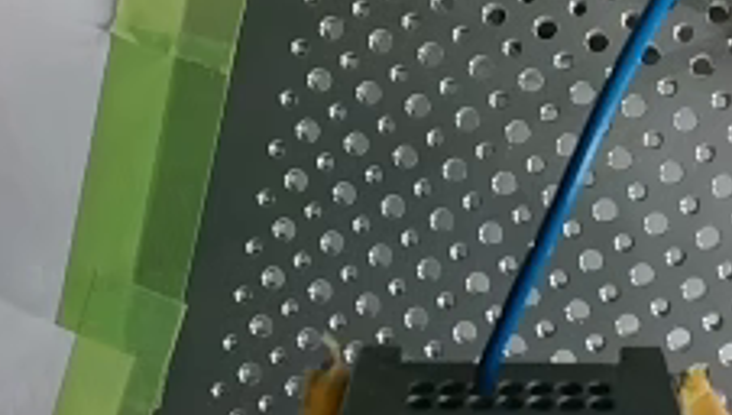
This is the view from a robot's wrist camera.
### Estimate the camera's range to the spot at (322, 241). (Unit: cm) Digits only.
38.9

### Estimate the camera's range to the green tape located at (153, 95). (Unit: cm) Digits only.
40.4

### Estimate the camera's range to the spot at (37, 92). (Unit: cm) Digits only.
41.7

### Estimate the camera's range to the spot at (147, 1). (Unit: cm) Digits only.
40.3

